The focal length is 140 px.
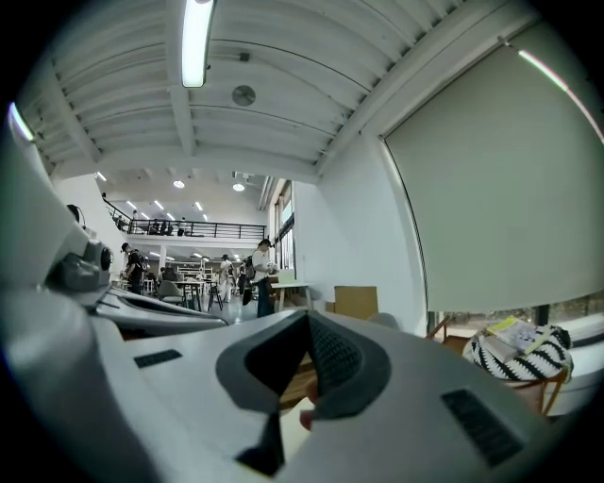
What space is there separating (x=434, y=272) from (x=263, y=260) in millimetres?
2170

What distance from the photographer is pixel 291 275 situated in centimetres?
253.7

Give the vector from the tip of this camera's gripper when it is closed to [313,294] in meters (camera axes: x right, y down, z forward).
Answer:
(0.130, 0.847, 2.169)

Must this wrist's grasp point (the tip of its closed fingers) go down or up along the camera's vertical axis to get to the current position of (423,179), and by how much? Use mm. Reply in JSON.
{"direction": "up", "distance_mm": 564}

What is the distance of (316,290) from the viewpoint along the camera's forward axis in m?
2.19

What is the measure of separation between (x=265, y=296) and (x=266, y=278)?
0.29 meters

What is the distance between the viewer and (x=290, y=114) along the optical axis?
50.45 inches

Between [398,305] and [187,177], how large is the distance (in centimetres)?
757.6

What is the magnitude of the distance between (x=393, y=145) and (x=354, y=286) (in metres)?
1.53

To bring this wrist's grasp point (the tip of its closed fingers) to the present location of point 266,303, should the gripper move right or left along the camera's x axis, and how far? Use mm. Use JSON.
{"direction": "left", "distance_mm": 633}

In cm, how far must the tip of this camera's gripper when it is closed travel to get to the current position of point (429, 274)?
127.3

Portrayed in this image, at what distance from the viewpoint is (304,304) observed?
202.2cm

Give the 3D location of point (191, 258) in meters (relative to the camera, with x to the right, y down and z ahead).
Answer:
(-4.500, 0.677, 4.652)

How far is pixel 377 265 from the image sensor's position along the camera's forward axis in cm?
118.1

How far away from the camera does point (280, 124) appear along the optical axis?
1408mm

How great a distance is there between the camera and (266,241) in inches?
94.96

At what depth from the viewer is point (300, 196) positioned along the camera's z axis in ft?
9.77

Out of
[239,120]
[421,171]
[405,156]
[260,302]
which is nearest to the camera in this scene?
[421,171]

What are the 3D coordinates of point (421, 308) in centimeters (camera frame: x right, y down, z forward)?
(88.2, 52.5, 85.4)

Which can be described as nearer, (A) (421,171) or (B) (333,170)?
(A) (421,171)

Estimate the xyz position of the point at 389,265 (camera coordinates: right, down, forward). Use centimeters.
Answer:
(68.3, 20.5, 106.9)

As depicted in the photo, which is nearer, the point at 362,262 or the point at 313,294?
the point at 362,262

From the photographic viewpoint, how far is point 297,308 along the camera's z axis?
176.3 centimetres

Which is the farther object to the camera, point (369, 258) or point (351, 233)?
point (351, 233)

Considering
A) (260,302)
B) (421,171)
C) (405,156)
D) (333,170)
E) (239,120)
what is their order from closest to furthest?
(421,171) < (405,156) < (239,120) < (333,170) < (260,302)

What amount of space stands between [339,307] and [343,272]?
16.67 inches

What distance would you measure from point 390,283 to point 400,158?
117.5 cm
